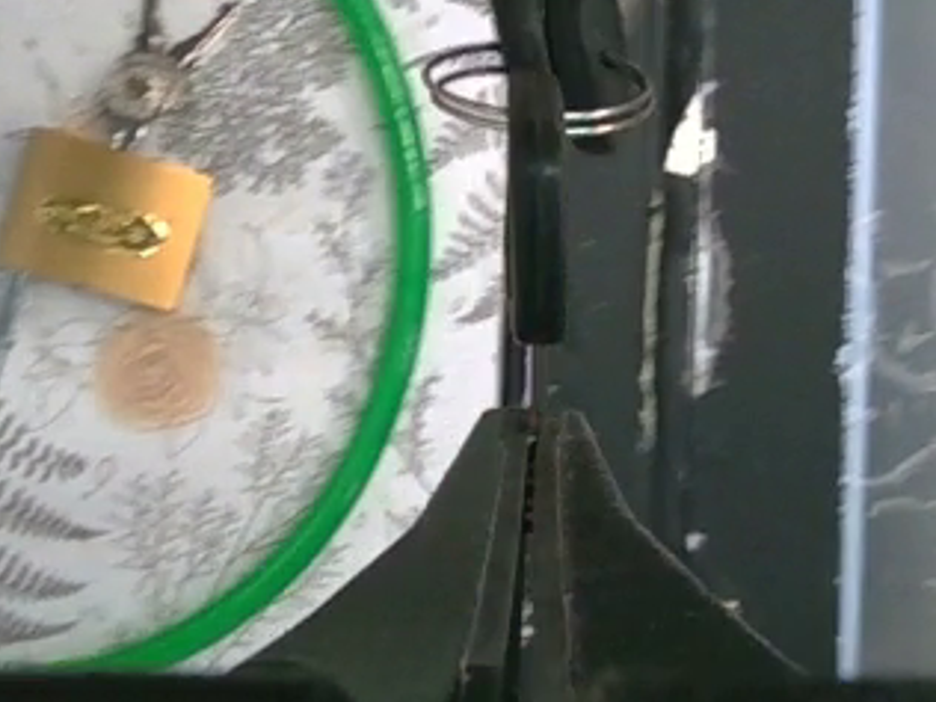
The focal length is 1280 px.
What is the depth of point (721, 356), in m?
0.455
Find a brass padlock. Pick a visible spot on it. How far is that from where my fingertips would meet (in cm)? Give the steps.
Where the fingertips would meet: pixel (532, 432), depth ≈ 14.9 cm
Brass padlock: pixel (105, 214), depth ≈ 39.5 cm
Forward = object depth - fingertip depth = 39.5 - 14.9 = 24.6 cm
Right of the fingertips ≈ -13.6 cm
Down from the fingertips ≈ -3.6 cm
Distance = sqrt(forward^2 + right^2 + down^2) = sqrt(24.6^2 + (-13.6)^2 + (-3.6)^2) = 28.3 cm
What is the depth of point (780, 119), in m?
0.462
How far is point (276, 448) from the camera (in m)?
0.422
